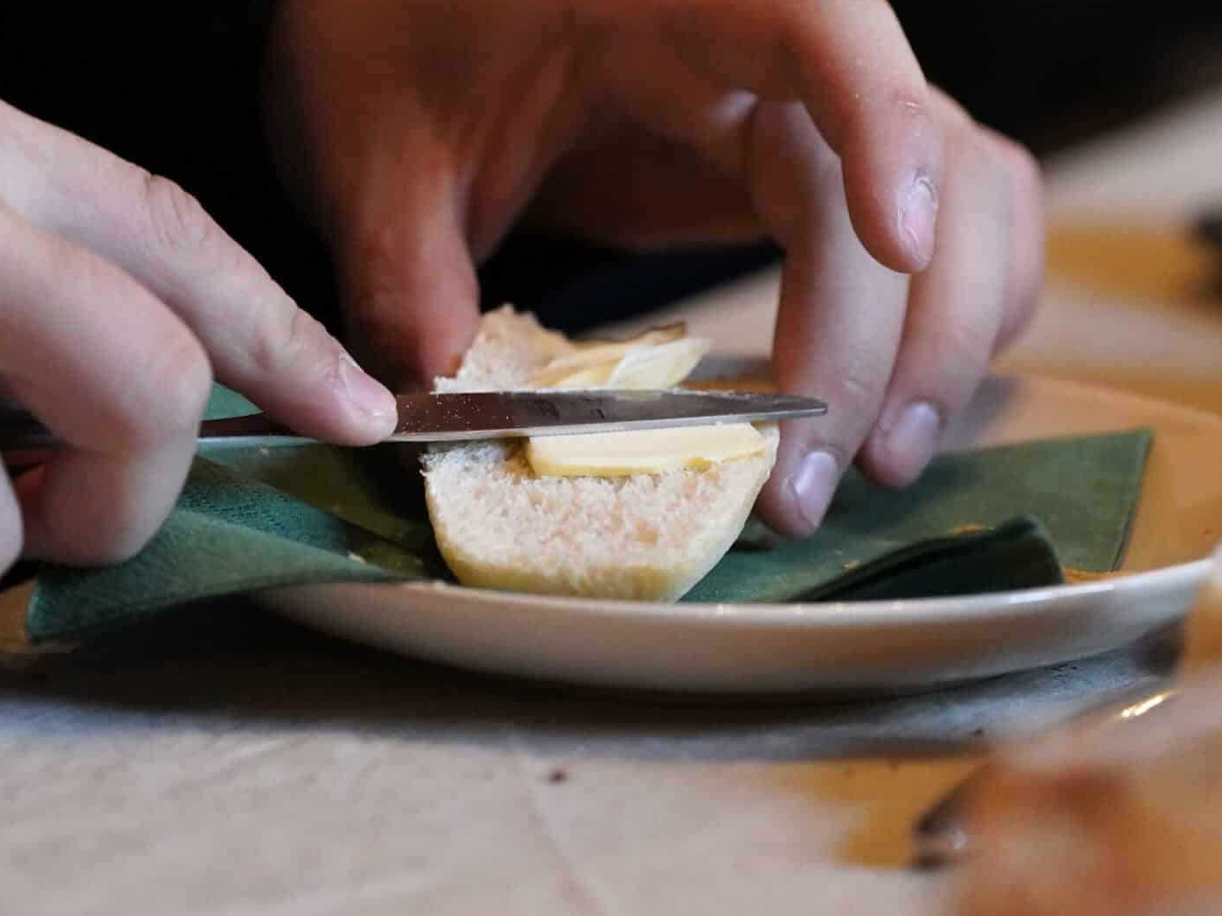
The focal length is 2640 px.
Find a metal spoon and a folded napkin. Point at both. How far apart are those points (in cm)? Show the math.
Metal spoon: at (951, 811), depth ≈ 39.3 cm
Folded napkin: at (393, 534), depth ≈ 46.2 cm
Offset in the image plane ≈ 9.6 cm
Depth offset = 46.2 − 39.3 = 6.9 cm
Total distance = √(offset in the image plane² + depth offset²) = √(9.6² + 6.9²) = 11.8 cm
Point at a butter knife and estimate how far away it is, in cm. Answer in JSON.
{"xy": [475, 420], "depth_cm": 45.5}
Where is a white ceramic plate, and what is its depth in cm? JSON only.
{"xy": [867, 629], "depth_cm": 40.2}
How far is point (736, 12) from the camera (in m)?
0.50
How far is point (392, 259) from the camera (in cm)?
53.8
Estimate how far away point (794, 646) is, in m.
0.40
